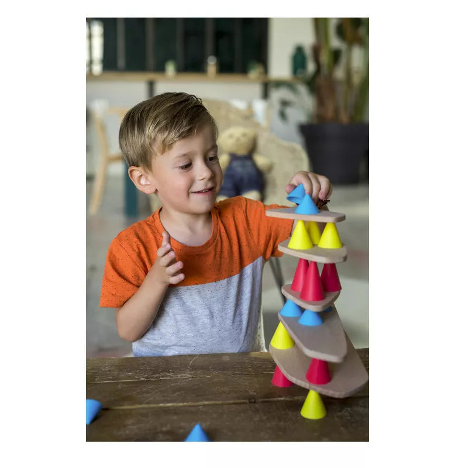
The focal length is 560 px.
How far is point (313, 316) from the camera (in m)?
0.699
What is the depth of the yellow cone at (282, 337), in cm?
74.8
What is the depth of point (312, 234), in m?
0.758
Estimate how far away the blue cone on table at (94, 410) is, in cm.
69.9
